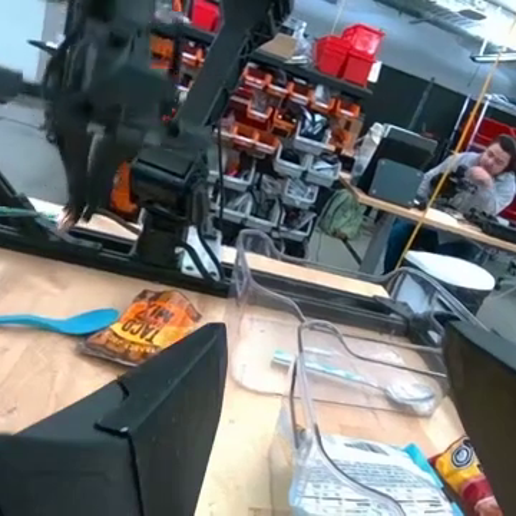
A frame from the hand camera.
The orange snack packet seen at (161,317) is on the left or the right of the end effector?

left

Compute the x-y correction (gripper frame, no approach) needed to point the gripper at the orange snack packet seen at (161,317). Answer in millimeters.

left 139, down 162

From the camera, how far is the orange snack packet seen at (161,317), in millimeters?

464

